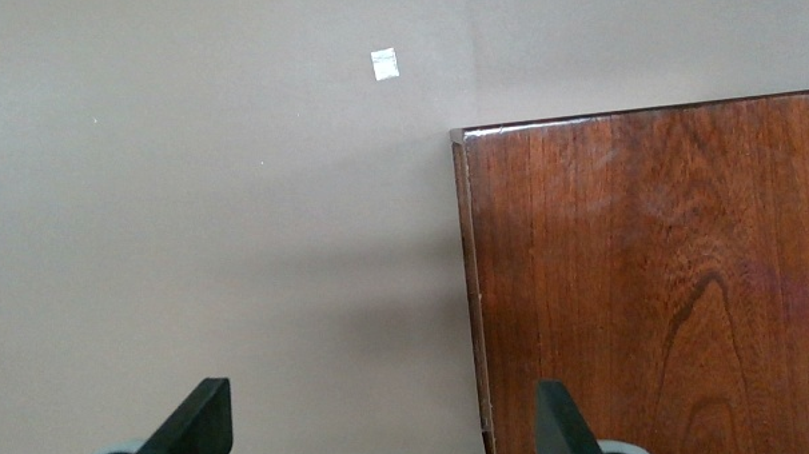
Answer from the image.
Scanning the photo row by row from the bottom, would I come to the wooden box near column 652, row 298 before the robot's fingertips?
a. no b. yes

a

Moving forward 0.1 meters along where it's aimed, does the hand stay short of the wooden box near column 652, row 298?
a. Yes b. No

a

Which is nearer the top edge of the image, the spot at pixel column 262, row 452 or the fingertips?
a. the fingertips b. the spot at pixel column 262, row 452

a

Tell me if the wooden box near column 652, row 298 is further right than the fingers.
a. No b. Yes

b

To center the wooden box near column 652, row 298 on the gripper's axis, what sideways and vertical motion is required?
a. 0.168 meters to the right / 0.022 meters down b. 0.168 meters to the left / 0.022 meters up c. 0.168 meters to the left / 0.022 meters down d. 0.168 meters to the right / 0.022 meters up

a

